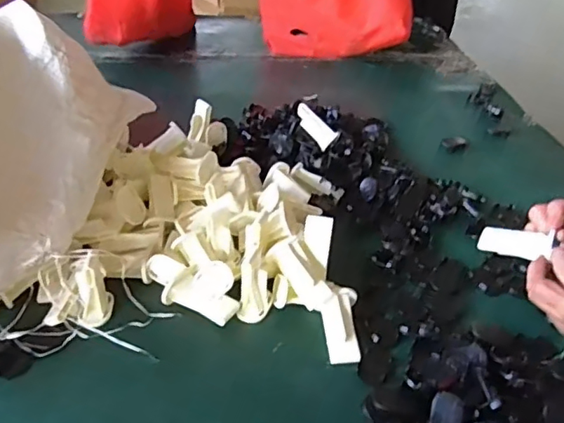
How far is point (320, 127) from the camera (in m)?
0.815
